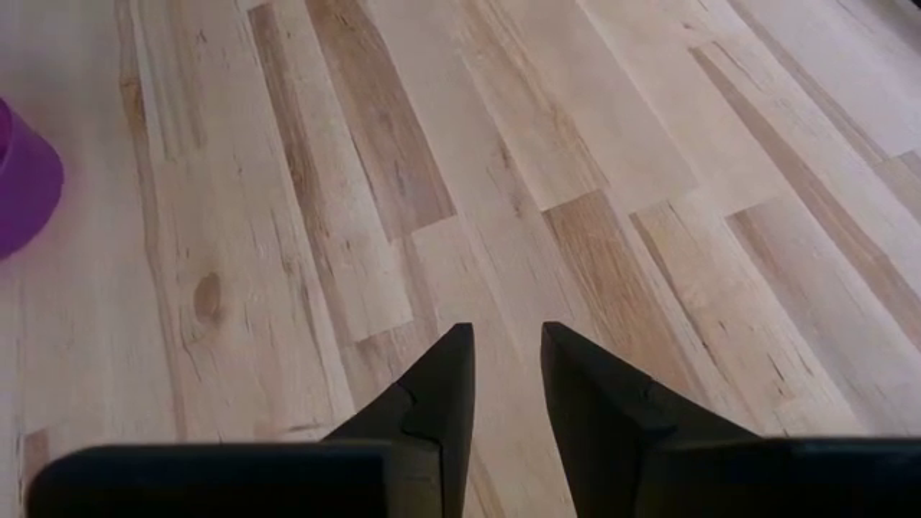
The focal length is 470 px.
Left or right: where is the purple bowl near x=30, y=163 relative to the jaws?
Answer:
left
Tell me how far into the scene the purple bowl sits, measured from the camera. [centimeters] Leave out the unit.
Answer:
29.0
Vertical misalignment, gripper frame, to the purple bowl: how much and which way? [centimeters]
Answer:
1.1 up
